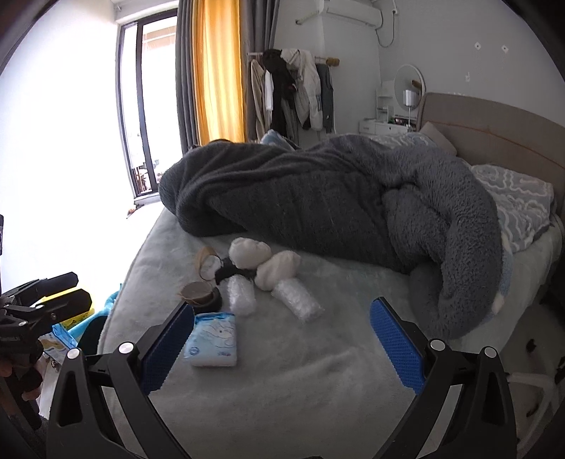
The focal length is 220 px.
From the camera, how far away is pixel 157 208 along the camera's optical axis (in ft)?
6.18

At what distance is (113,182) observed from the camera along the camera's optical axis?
1613 mm

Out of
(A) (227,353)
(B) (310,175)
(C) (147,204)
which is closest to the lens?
(A) (227,353)

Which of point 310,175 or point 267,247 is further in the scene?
point 310,175

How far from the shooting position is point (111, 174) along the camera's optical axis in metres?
1.58

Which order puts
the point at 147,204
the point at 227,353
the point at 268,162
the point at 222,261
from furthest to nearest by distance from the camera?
1. the point at 147,204
2. the point at 268,162
3. the point at 222,261
4. the point at 227,353

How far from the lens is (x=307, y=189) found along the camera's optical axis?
412 millimetres

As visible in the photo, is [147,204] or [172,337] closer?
[172,337]

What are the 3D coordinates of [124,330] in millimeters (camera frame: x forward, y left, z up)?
(226, 228, -142)

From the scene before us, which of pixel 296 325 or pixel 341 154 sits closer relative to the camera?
pixel 296 325

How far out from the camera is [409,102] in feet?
5.23

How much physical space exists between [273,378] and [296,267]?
159 millimetres

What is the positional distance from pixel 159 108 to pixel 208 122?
28.31 inches

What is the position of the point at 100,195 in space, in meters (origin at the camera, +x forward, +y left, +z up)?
(1.360, 1.546, 0.313)

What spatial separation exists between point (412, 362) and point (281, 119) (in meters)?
2.00

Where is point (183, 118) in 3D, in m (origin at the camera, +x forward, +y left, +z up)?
(1.667, 0.908, 1.025)

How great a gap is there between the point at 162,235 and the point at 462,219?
57.9 cm

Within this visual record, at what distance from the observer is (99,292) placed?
0.87 m

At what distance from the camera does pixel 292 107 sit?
73.22 inches

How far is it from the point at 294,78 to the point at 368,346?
2107mm

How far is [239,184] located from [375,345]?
1.195ft

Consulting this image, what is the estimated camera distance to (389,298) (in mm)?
283

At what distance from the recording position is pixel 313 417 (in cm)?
14.5
